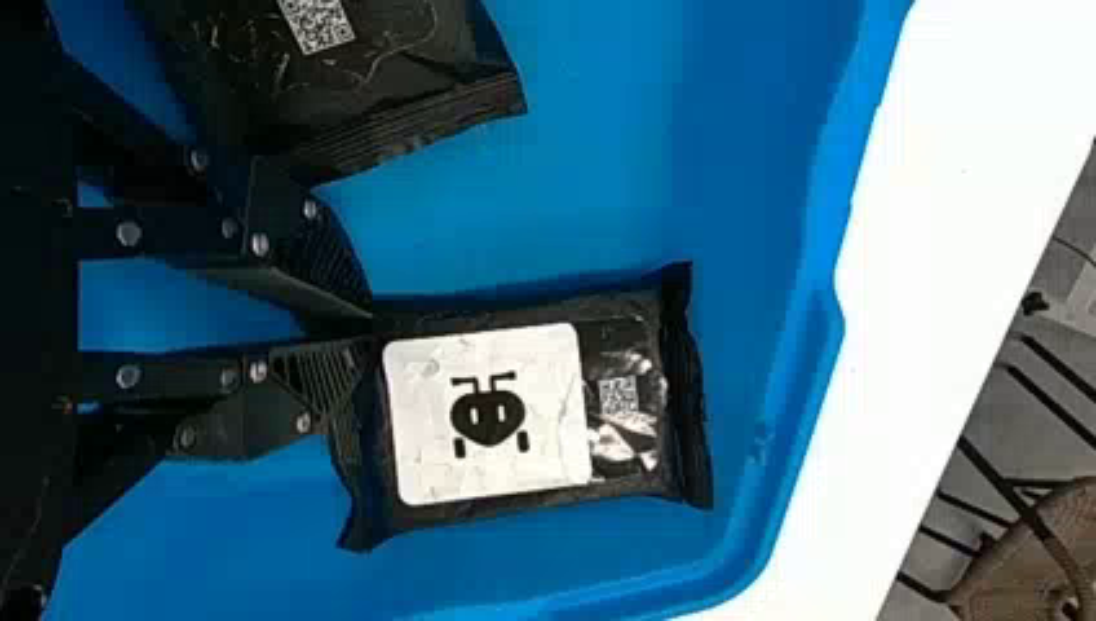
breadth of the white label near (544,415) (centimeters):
6
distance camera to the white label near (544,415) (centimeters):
19
